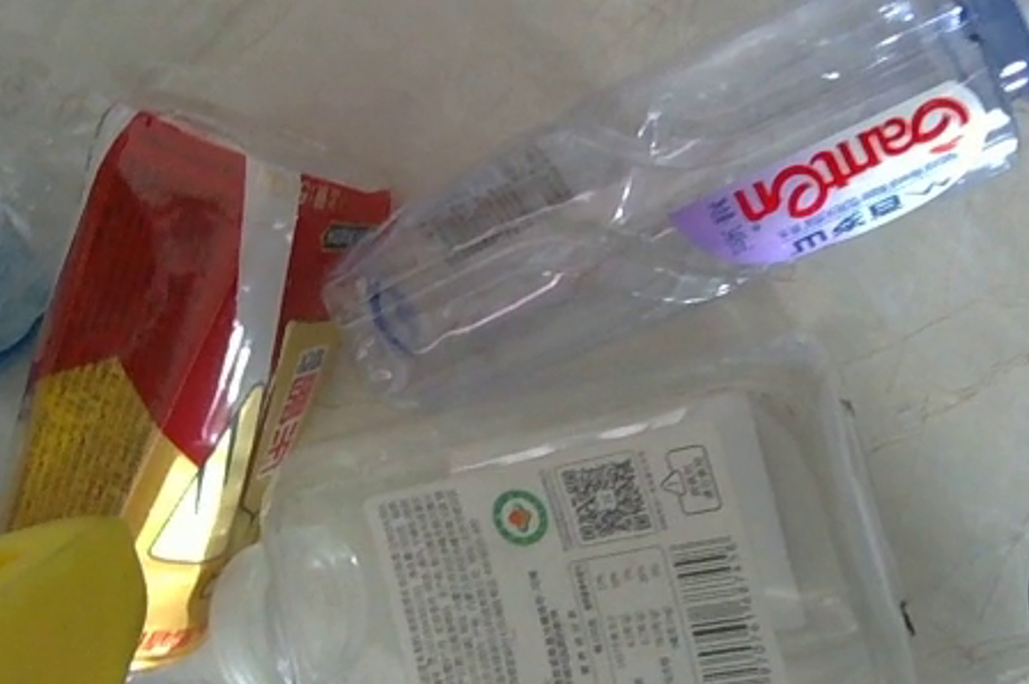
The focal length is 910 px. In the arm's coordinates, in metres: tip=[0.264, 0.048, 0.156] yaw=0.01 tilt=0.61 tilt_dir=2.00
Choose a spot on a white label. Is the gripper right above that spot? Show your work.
White label: pixel (607, 586)
Where the gripper would land: (713, 434)
Gap right in the image: about -0.023 m
Gap up in the image: about -0.032 m
Image right, in the arm's axes = (cos(yaw), sin(yaw)) = (cos(0.01), sin(0.01)) = (1.000, 0.010)
Image up, in the arm's axes = (-sin(yaw), cos(yaw)) = (-0.010, 1.000)
Move = gap right * image right + gap up * image up = -0.023 * (1.000, 0.010) + (-0.032) * (-0.010, 1.000) = (-0.023, -0.032) m
Target = tip + move = (0.264, 0.048) + (-0.023, -0.032) = (0.241, 0.016) m
Distance to move = sqrt((-0.023)^2 + (-0.032)^2) = 0.039 m
Lined up (within 0.02 m)? 0.039 >= 0.02, so no
